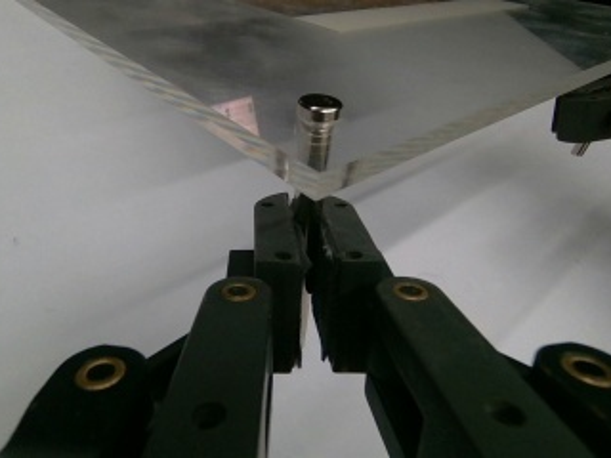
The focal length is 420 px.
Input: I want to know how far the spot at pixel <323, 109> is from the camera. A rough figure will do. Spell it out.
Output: nine centimetres
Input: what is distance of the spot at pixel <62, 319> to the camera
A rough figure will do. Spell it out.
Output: fifteen centimetres
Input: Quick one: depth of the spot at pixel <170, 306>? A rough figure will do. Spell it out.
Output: seventeen centimetres
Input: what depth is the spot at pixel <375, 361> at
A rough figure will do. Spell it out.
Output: eight centimetres
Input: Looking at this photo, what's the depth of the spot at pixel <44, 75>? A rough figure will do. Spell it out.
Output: twenty-one centimetres
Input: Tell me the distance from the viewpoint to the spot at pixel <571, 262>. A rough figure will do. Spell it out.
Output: twenty-seven centimetres
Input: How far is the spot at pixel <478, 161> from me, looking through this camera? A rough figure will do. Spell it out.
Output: thirty-one centimetres
